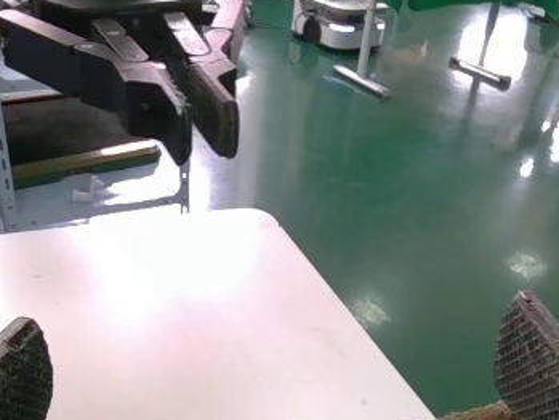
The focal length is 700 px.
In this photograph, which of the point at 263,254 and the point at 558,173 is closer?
the point at 263,254

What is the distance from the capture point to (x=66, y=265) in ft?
3.47

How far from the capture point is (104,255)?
1085 mm

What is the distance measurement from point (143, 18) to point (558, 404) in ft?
0.88

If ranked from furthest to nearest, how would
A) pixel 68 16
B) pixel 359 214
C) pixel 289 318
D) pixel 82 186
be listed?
pixel 359 214 > pixel 82 186 > pixel 289 318 > pixel 68 16

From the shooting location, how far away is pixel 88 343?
89.5cm

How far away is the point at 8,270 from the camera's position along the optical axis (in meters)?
1.04

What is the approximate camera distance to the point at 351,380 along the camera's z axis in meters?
0.86

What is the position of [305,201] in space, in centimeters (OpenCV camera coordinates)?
(8.8, -2.8, 259.0)

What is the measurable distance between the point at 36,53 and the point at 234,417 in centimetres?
57.5

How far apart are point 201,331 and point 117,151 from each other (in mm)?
1029

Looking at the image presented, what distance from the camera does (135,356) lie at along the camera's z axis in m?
0.88

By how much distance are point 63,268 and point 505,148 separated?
8.080 ft

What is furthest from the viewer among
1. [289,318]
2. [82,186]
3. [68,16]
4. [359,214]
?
[359,214]

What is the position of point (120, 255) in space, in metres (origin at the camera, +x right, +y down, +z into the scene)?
(-0.251, 0.073, 1.087)

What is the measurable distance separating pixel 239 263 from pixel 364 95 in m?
2.67

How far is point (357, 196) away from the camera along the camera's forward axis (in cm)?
264.6

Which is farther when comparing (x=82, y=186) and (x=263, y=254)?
(x=82, y=186)

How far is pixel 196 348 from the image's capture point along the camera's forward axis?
0.90m

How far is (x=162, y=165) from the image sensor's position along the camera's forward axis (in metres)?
1.95

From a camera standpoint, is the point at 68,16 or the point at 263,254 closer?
the point at 68,16

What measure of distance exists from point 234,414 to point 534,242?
185.9cm

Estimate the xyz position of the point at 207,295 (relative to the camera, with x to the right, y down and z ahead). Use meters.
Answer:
(-0.106, 0.125, 1.004)
